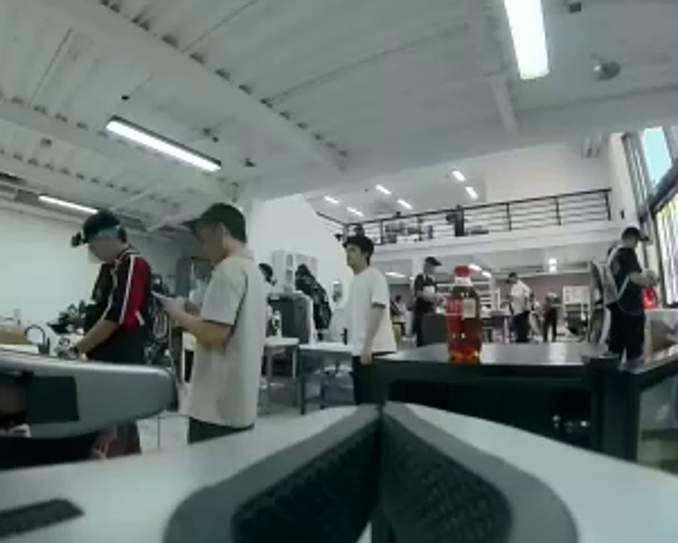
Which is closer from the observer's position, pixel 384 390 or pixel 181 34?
pixel 384 390

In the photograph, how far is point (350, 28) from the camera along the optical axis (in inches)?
71.47

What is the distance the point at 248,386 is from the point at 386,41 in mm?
2132

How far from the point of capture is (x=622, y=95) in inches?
81.09

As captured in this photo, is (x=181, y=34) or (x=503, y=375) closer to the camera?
(x=503, y=375)

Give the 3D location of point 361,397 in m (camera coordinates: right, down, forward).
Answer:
(0.144, 0.874, 2.304)

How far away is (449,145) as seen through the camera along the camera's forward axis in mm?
2972

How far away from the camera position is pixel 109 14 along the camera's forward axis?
1558 mm

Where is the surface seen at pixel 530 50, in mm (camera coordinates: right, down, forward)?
(1039, -1213, 1467)

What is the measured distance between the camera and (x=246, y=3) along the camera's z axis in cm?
162.4

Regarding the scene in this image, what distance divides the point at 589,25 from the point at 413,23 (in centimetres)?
116.2

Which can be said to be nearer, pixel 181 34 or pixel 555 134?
pixel 181 34

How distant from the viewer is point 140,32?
1.755 meters

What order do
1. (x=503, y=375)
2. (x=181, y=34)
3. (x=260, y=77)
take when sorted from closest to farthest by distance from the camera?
(x=503, y=375) → (x=181, y=34) → (x=260, y=77)

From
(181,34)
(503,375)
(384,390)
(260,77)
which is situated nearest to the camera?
(503,375)

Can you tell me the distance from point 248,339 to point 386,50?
1988mm

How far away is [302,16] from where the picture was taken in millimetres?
1739

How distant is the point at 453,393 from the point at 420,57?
7.496 feet

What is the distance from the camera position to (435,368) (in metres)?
0.521

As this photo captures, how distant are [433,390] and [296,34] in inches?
87.32

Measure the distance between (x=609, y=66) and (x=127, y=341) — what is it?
3.014 m

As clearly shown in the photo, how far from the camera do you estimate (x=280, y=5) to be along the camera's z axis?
1650 millimetres

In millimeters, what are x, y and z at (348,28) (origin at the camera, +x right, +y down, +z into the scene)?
(25, -1509, 1817)
